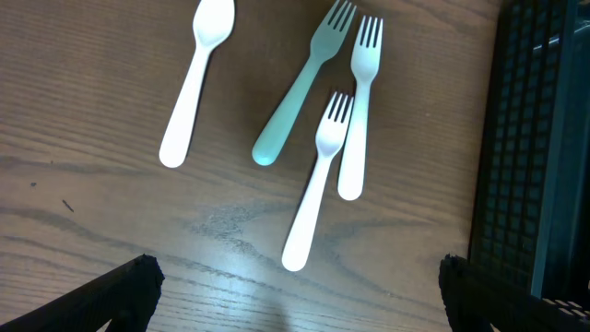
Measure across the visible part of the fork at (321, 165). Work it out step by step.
Actual size ≈ 16.3 cm
Edge pixels: (292, 270), (342, 94)
Size in the image = √((342 − 292)² + (270 − 94)²) = 183 px
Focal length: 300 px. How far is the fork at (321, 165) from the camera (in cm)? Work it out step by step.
Distance from the camera = focal length × actual size ÷ size in the image = 300 × 16.3 ÷ 183 = 26.7 cm
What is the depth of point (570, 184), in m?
0.278
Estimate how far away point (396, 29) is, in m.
0.275
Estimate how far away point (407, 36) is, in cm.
27.6
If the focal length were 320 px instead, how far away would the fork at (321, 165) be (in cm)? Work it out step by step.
Distance from the camera = focal length × actual size ÷ size in the image = 320 × 16.3 ÷ 183 = 28.5 cm
